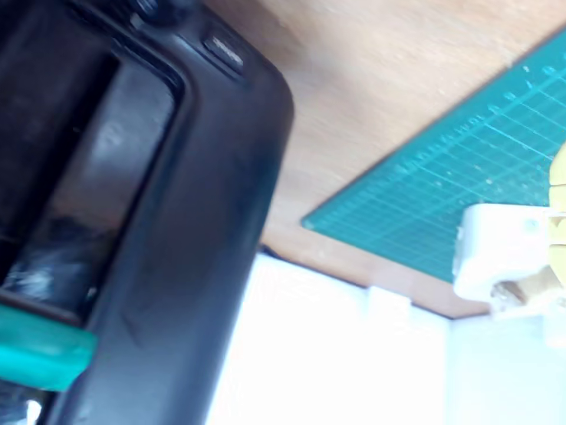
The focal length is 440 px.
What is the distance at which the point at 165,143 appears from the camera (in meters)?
0.207

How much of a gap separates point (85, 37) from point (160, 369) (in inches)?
5.67

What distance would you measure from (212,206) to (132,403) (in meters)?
0.092

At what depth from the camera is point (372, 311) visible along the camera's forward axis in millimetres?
668

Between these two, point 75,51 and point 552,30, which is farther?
point 552,30

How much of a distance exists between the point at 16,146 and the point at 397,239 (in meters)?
0.419

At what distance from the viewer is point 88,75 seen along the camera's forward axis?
0.628 feet

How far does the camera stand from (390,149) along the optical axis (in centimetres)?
36.8

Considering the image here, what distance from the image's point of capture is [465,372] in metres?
0.670

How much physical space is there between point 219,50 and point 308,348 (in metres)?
0.478

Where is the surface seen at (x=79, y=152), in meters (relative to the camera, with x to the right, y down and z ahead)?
(-0.080, -0.024, 0.180)

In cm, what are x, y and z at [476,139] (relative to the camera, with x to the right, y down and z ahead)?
(14.8, -5.6, 33.0)

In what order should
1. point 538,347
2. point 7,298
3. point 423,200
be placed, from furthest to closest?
point 538,347 → point 423,200 → point 7,298

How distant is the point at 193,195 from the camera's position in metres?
0.210

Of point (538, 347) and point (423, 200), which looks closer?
point (423, 200)

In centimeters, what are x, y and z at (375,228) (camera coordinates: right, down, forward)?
(10.6, 1.9, 49.7)

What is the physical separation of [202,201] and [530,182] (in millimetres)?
286

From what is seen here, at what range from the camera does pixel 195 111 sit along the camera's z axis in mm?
222

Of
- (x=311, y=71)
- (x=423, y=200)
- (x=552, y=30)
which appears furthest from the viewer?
(x=423, y=200)

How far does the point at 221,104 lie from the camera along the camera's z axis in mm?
235

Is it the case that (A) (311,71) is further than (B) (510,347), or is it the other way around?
(B) (510,347)

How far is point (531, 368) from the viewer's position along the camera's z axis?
569 millimetres

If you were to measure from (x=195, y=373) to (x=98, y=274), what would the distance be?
6.2 cm
